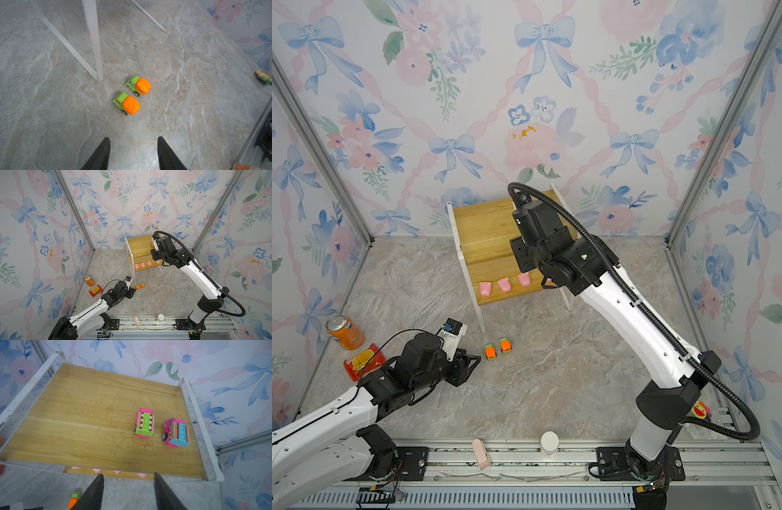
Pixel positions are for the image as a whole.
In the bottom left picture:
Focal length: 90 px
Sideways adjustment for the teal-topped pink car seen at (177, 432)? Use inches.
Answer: Right by 2.8 in.
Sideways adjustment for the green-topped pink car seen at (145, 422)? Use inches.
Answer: Right by 1.0 in.
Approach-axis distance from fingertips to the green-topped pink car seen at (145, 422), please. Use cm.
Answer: 6.2 cm.
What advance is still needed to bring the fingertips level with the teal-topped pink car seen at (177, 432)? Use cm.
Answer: 5.6 cm.
